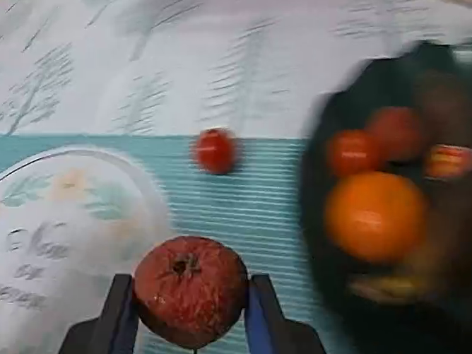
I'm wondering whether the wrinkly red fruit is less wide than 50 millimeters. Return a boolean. true
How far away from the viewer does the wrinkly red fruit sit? ~108 millimeters
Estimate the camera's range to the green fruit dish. ~241 millimeters
